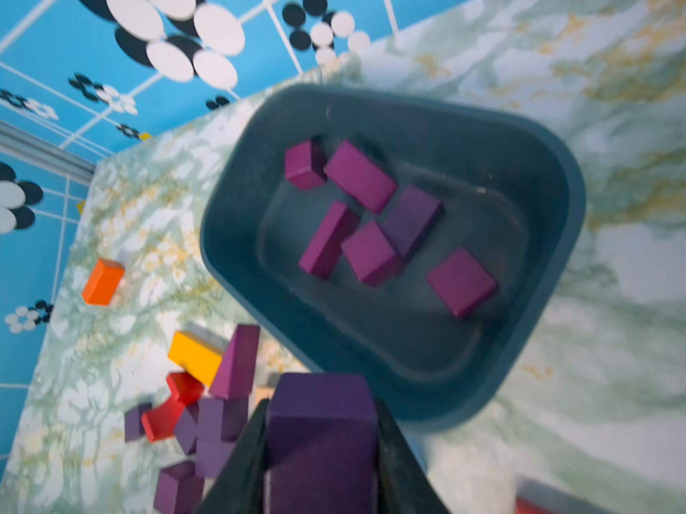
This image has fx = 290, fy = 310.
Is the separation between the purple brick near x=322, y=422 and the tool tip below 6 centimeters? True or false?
True
